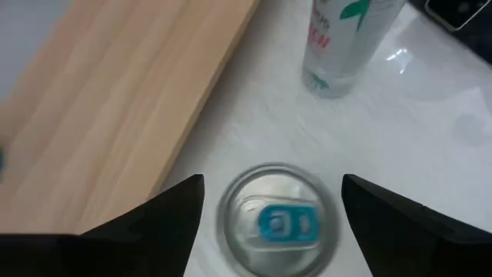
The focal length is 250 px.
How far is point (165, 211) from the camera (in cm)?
7.0
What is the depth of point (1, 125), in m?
0.241
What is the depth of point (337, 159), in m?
0.241
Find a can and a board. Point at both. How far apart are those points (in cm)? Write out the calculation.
Can: pixel (275, 231), depth ≈ 23.1 cm
Board: pixel (103, 104), depth ≈ 23.3 cm
Difference in the image plane ≈ 20.1 cm
Depth difference = 23.3 - 23.1 = 0.2 cm
Total distance = √(difference in the image plane² + depth difference²) = √(20.1² + 0.2²) = 20.1 cm
